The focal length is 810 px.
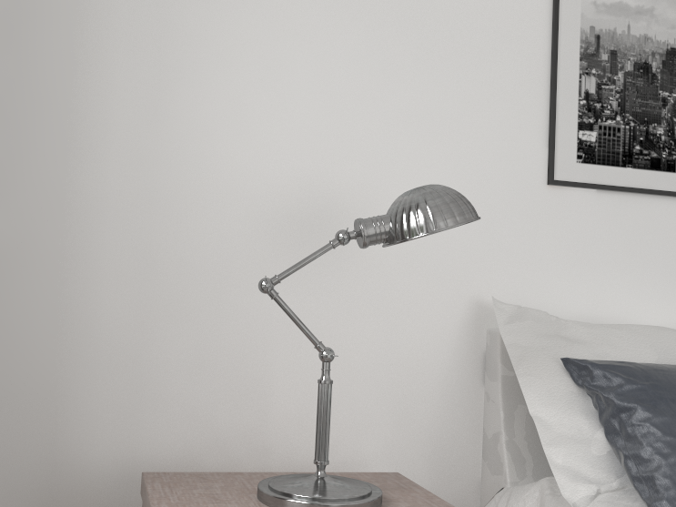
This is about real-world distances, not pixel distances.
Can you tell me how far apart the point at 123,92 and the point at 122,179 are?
0.77 feet

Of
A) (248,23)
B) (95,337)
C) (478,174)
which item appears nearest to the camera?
(95,337)

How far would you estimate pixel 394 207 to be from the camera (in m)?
1.79

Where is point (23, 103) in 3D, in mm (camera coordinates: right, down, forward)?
(-815, -389, 2046)

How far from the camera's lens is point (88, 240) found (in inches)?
81.9

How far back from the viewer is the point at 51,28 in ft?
6.80

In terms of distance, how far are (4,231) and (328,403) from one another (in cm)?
96

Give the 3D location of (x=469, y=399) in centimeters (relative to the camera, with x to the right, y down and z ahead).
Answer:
(38, 42, 237)

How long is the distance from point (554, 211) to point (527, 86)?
1.28ft

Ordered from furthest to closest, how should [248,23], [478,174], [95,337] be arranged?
[478,174] → [248,23] → [95,337]

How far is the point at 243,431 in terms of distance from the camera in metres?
2.18

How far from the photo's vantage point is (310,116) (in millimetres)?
2271

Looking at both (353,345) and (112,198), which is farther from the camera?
(353,345)

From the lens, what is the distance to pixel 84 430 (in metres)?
2.06

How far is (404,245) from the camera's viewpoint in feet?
7.66

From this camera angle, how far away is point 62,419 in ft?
6.70

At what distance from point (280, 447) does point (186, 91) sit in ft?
3.29

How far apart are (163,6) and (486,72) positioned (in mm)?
966

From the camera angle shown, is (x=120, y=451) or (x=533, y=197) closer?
(x=120, y=451)

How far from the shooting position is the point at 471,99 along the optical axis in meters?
2.42

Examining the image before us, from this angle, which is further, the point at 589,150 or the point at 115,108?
the point at 589,150

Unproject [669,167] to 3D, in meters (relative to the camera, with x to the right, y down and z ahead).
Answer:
(1.04, -0.27, 2.60)

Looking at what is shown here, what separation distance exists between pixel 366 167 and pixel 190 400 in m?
0.81
